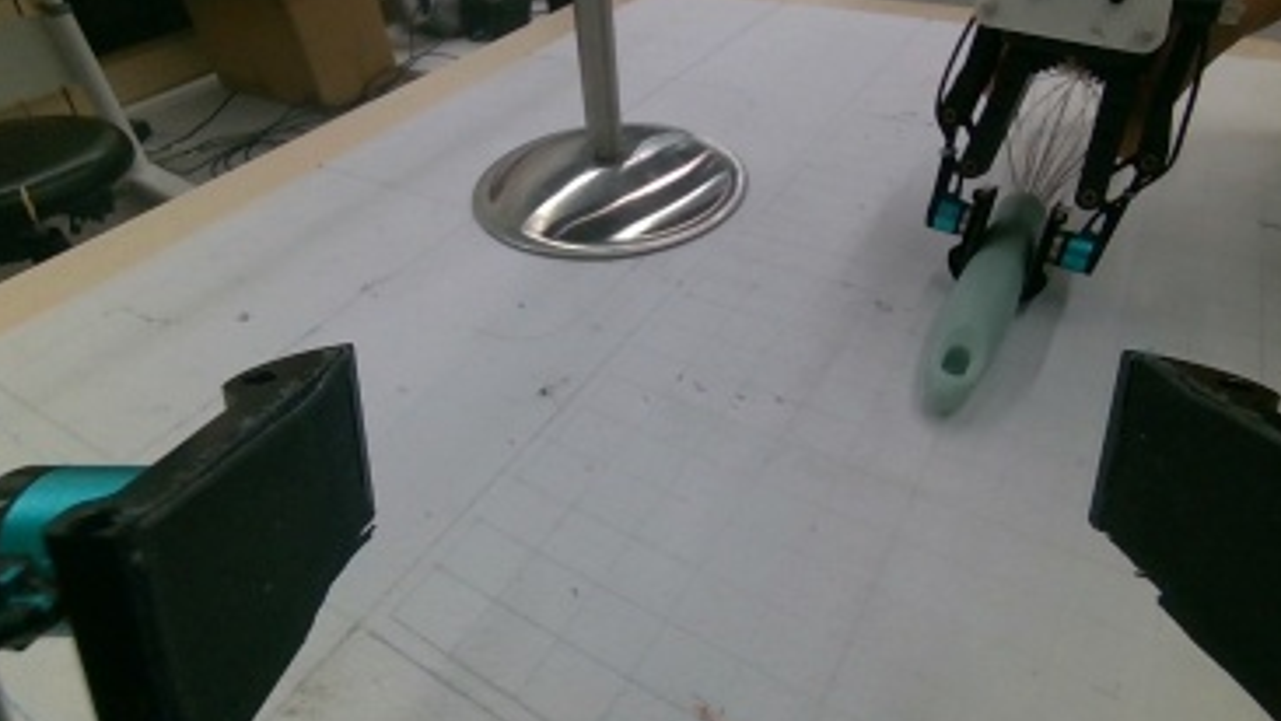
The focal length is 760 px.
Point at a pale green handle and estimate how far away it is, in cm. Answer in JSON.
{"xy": [981, 306], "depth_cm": 28.5}
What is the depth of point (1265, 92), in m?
0.474
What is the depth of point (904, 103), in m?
0.484
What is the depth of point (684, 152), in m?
0.433
